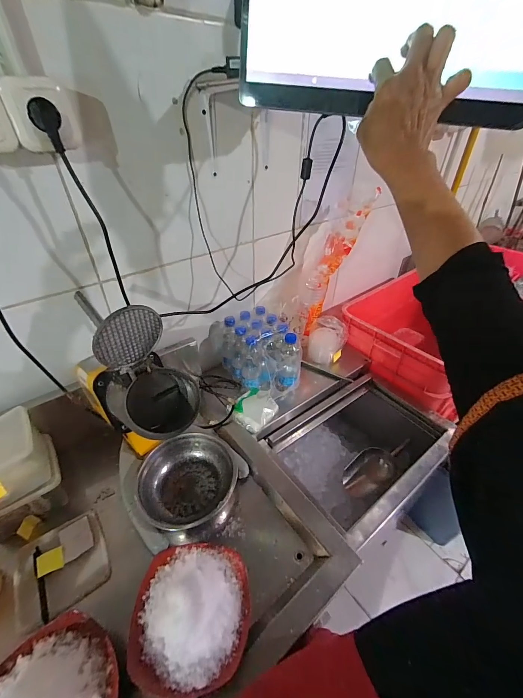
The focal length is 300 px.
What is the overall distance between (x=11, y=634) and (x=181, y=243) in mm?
751

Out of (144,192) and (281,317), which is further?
(281,317)

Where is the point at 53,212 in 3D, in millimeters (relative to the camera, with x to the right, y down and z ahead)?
(-362, -237, 514)

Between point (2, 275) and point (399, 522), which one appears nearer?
point (2, 275)

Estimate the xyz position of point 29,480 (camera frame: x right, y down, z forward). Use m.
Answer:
(-0.422, 0.238, 0.538)

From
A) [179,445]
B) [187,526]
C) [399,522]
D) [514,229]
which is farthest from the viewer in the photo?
[514,229]

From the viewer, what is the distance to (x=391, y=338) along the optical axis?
949 mm

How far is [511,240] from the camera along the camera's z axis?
1.593 meters

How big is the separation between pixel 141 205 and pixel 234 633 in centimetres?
74.9

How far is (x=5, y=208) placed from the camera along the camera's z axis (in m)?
0.462

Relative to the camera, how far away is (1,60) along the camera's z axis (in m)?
0.400

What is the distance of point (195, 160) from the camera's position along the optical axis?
61.2 cm

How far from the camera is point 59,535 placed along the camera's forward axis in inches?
22.12

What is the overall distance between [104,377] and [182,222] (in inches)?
14.85

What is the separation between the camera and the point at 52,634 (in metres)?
0.426

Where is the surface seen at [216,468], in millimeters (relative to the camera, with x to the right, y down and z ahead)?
(-103, 272, 672)

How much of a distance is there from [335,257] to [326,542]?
0.689 metres

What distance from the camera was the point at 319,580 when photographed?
1.668 feet

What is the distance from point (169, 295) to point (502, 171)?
7.167 ft

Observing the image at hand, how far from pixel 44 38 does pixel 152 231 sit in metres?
0.294

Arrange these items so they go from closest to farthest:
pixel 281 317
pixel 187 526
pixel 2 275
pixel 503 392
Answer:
1. pixel 503 392
2. pixel 2 275
3. pixel 187 526
4. pixel 281 317

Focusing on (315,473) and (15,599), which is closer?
(15,599)

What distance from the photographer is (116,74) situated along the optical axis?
1.573 feet
